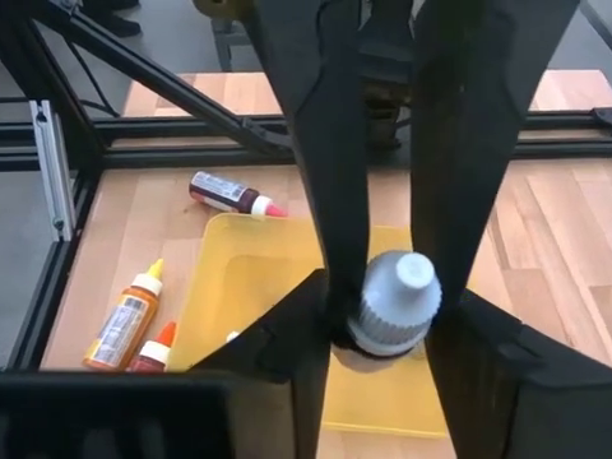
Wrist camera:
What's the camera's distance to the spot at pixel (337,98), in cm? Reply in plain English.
Close to 6.9 cm.

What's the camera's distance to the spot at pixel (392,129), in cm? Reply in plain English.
Close to 50.5 cm.

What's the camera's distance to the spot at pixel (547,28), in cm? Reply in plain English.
Close to 6.5 cm.

